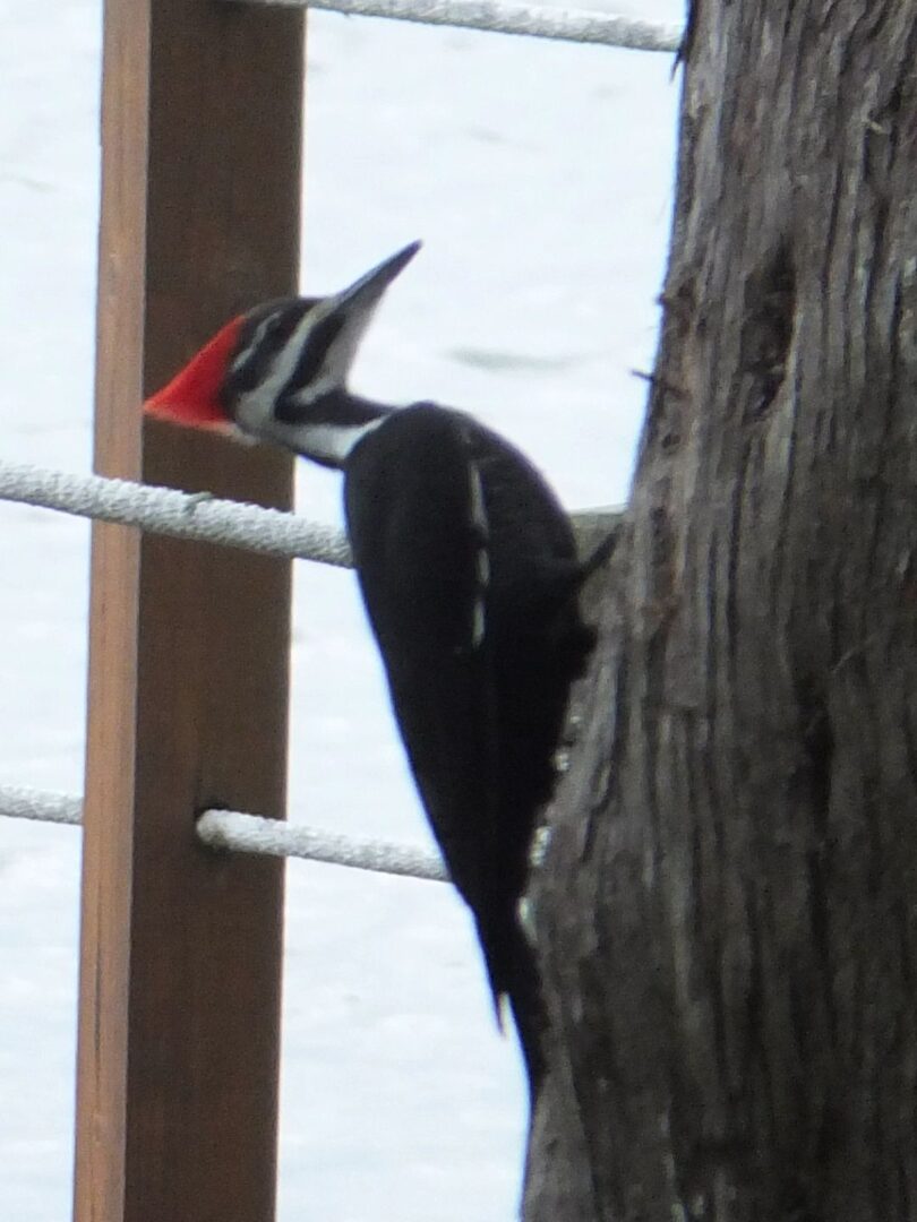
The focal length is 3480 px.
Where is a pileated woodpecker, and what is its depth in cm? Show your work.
Pixel: (427, 591)
Edges: (310, 303), (537, 1085)
Size in pixels = √((537 − 310)² + (1085 − 303)²) = 814 px
Actual size ≈ 39.0 cm
Depth = focal length × actual size / size in pixels = 3480 × 39.0 / 814 = 166.7 cm
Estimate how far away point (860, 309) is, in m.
1.18
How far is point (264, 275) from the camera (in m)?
1.60
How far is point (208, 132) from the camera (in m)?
1.56
